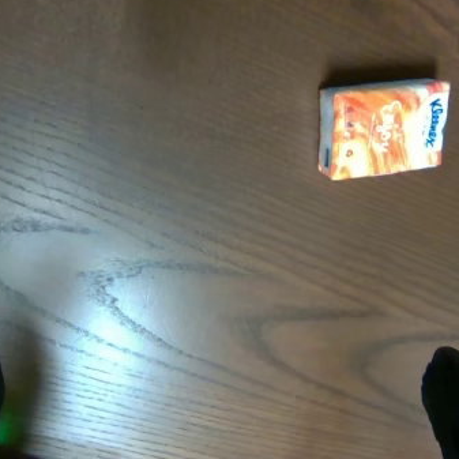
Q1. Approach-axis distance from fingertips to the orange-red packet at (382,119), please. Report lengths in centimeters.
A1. 18.6 centimeters

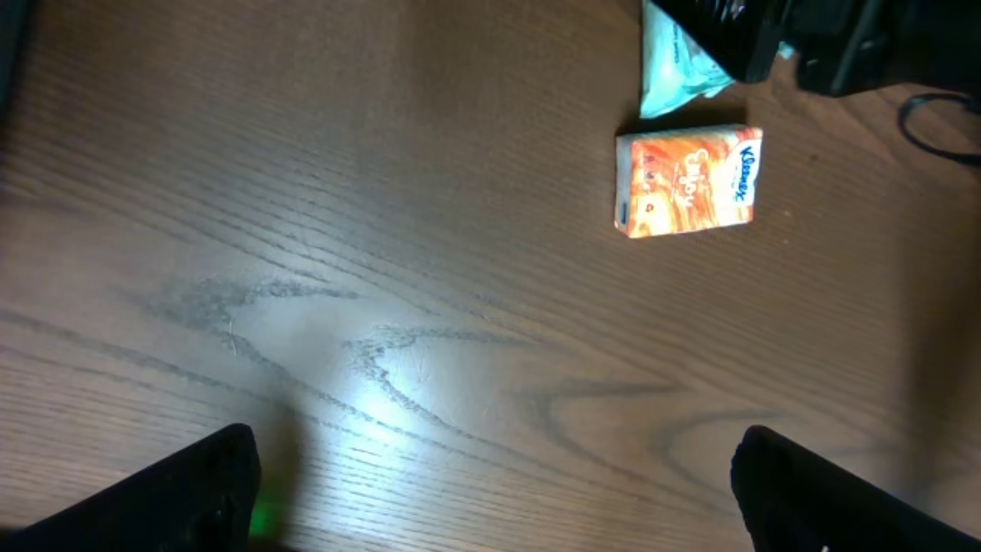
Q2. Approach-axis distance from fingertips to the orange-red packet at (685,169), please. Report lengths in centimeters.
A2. 18.4 centimeters

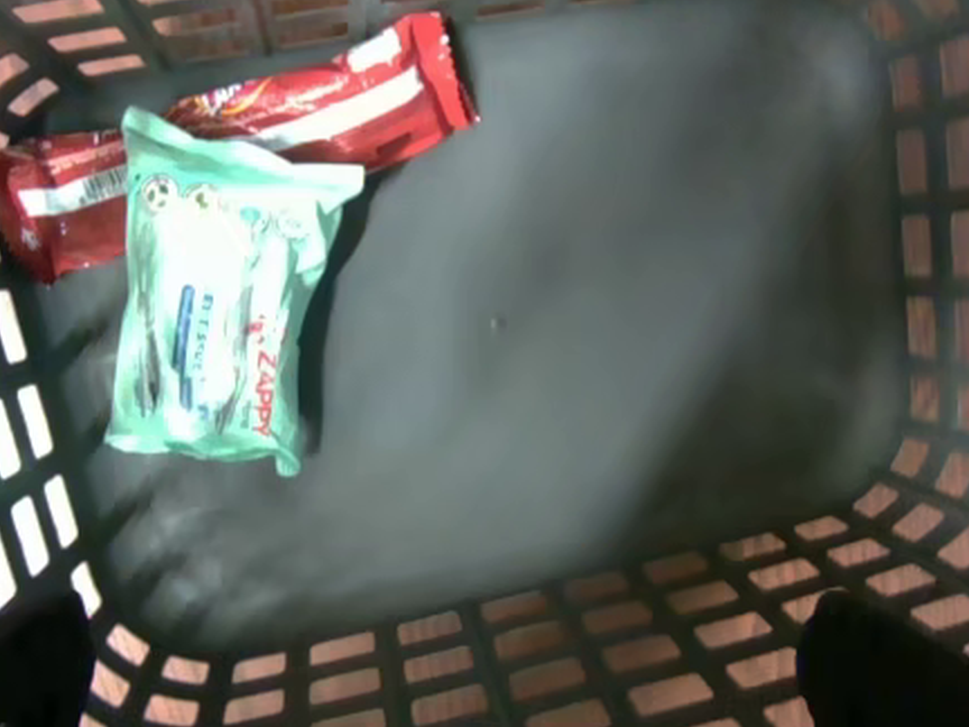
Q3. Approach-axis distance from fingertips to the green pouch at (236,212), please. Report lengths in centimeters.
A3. 17.2 centimeters

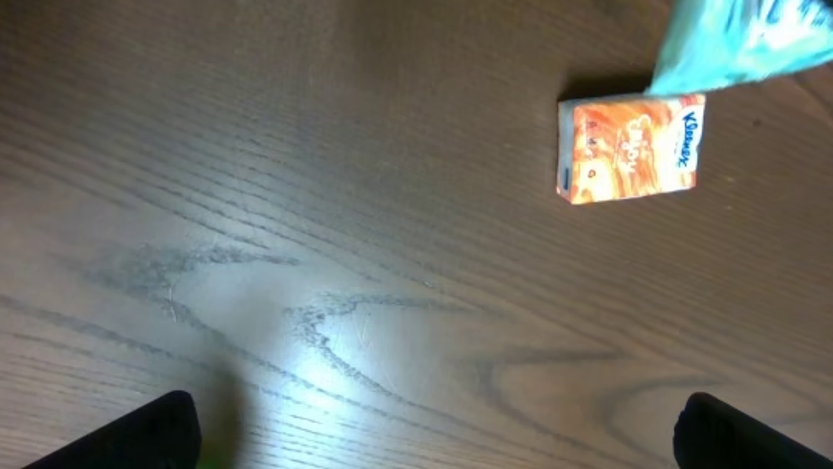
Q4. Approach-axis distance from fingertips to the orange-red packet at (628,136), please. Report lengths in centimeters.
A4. 18.6 centimeters

